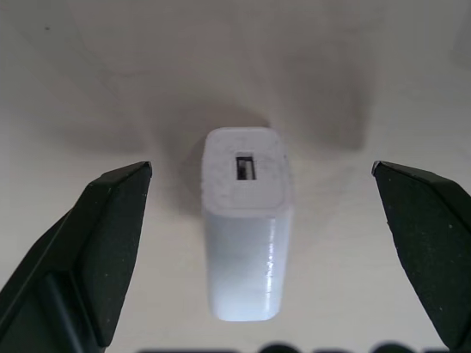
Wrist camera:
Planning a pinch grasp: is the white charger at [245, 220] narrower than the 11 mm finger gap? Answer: No.
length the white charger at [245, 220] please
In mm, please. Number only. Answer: 61
